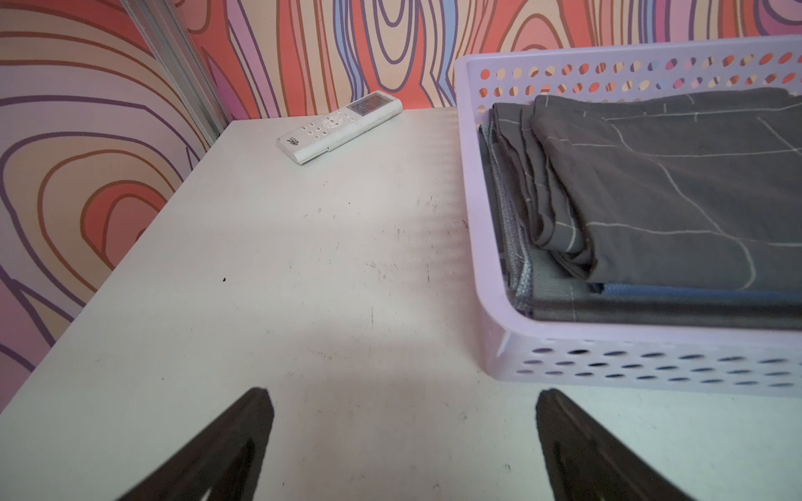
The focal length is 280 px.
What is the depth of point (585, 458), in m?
0.07
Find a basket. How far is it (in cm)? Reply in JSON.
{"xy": [580, 74], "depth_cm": 25.8}
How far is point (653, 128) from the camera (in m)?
0.23
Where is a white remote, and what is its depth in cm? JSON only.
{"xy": [330, 131], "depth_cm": 32.8}
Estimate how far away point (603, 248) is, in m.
0.14
